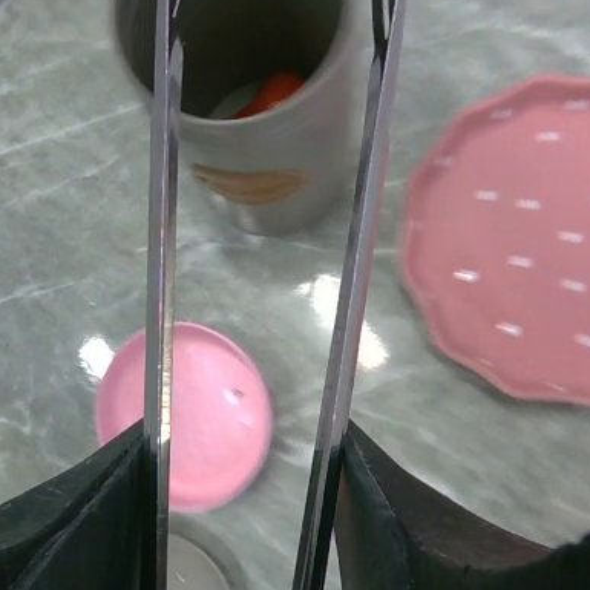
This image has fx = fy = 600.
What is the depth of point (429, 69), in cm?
38.7
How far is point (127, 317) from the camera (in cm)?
39.9
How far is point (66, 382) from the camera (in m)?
0.401
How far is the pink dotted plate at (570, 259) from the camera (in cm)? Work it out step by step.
Physical size ≈ 19.0 cm
Edge pixels: (565, 400), (580, 79)
Size in the image = √((580 − 565)² + (400 − 79)²) = 321 px
Depth = focal length × physical size / size in the image = 600 × 19.0 / 321 = 35.5 cm
